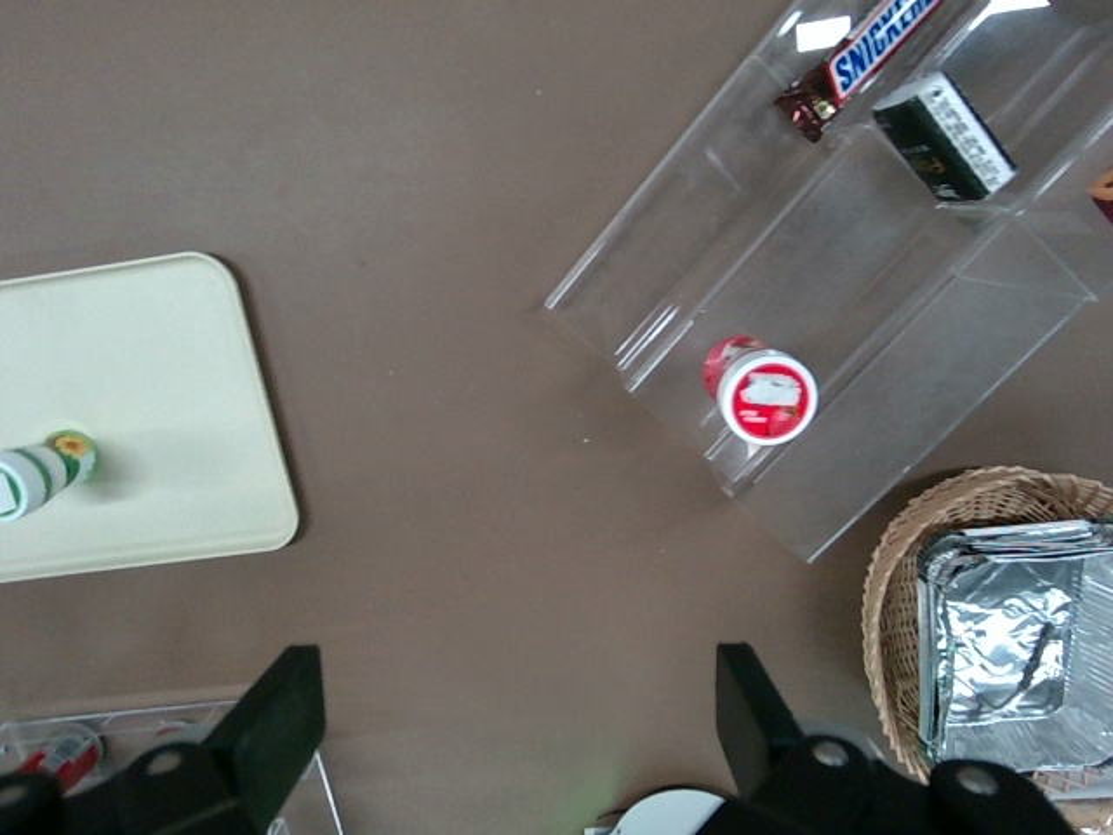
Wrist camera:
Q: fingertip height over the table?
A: about 16.4 in
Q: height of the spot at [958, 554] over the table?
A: about 2.9 in
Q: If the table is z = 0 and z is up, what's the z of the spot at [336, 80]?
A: about 0.0 in
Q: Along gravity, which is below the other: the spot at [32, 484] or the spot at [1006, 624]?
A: the spot at [1006, 624]
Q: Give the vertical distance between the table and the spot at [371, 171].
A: about 0.0 in
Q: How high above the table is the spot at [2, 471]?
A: about 3.5 in
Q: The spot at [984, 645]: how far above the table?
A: about 2.1 in
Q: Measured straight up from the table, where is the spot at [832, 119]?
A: about 1.5 in
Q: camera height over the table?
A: about 21.7 in
